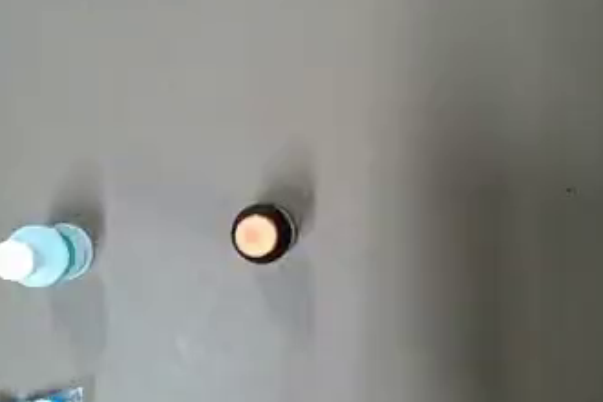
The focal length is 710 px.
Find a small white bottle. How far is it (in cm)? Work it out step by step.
Pixel: (39, 256)
Edges: (40, 224), (43, 285)
Span in the image = sqrt((43 - 40)^2 + (285 - 224)^2) = 61 px
Physical span: about 4.5 cm
Distance from the camera = focal length * physical span / span in the image = 710 * 4.5 / 61 = 52.4 cm
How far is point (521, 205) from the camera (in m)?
0.600
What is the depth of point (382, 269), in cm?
59.9
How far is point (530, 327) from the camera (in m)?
0.606
